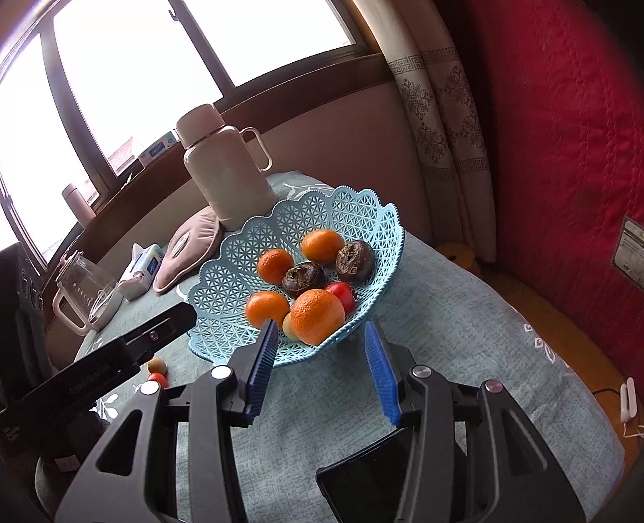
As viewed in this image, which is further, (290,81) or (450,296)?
(290,81)

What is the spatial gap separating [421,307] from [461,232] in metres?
0.885

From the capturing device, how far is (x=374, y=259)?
0.690 feet

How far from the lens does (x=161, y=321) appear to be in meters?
0.131

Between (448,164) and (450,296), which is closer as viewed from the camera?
(450,296)

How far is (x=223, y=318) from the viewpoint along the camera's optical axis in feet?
0.776

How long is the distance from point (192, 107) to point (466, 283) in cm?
88.5

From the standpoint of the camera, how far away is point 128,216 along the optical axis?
574 mm

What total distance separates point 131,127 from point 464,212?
1.265m

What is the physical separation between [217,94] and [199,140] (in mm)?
463

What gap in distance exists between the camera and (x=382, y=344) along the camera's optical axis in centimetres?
9.5

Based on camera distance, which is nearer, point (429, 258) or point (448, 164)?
point (429, 258)

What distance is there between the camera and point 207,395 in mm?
62

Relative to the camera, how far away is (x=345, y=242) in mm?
264

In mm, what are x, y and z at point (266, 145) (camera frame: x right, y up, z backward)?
(-155, 349, -652)

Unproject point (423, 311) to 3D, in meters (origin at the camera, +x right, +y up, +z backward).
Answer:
(0.077, -0.035, -0.170)

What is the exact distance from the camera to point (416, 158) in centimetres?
84.4

